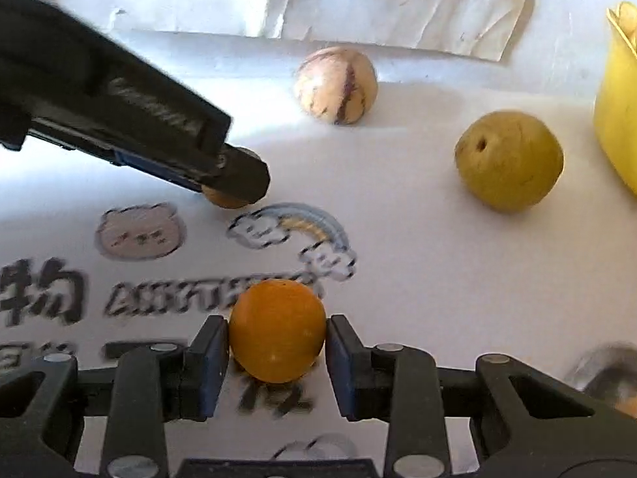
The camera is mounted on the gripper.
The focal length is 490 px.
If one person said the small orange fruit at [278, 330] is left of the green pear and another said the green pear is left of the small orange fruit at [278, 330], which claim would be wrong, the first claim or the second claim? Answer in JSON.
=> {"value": "the second claim"}
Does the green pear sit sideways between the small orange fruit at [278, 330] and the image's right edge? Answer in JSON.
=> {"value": "yes"}
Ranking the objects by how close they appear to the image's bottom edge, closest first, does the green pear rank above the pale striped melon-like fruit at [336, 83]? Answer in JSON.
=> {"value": "yes"}
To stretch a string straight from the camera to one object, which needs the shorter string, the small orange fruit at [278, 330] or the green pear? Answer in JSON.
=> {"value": "the small orange fruit"}
